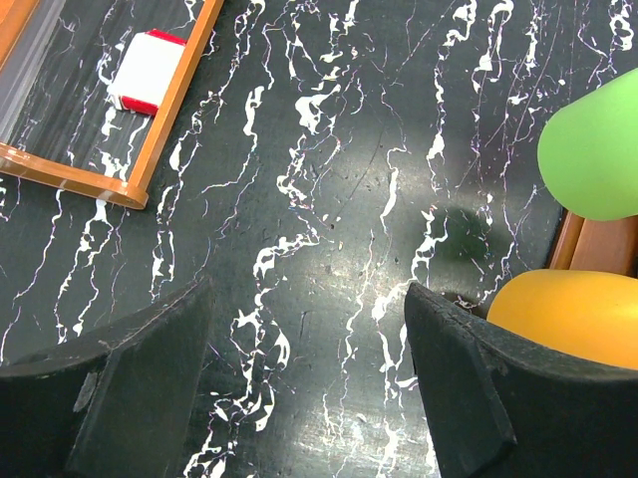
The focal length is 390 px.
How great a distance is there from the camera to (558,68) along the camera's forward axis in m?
0.394

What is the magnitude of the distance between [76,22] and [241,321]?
13.00 inches

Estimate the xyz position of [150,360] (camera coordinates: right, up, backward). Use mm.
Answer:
(-39, -29, -93)

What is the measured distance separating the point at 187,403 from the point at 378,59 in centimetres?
36.5

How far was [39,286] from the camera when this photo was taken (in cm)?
32.3

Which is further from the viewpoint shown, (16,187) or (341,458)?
(16,187)

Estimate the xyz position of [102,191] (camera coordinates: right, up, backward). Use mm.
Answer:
(-167, 40, -310)

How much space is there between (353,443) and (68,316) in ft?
0.837

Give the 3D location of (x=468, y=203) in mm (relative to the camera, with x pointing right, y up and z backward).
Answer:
(143, 35, -357)

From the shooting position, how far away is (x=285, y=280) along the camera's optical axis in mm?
334

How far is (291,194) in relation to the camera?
0.350 meters

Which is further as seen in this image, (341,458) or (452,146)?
(452,146)

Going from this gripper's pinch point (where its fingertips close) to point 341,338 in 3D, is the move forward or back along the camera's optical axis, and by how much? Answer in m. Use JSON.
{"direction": "forward", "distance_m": 0.177}

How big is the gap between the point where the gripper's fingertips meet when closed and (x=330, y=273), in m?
0.189

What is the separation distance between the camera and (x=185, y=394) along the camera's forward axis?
0.119m

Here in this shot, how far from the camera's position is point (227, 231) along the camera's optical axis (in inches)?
13.40

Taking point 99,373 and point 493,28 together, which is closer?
point 99,373

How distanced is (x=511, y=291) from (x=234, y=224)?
8.71 inches

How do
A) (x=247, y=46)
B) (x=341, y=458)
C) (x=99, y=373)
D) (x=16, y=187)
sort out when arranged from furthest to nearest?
1. (x=247, y=46)
2. (x=16, y=187)
3. (x=341, y=458)
4. (x=99, y=373)

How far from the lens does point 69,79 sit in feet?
1.184

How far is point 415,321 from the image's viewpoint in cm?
13.4

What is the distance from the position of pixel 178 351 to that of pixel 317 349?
22.3cm

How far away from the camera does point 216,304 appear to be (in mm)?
327

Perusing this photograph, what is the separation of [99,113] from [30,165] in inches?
3.40

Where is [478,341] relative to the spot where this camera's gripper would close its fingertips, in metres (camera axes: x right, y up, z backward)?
(0.039, -0.003, 0.062)

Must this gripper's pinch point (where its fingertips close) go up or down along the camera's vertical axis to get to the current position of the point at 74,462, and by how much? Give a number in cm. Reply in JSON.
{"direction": "down", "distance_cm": 2.0}

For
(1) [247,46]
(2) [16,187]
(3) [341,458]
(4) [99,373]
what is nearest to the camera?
(4) [99,373]
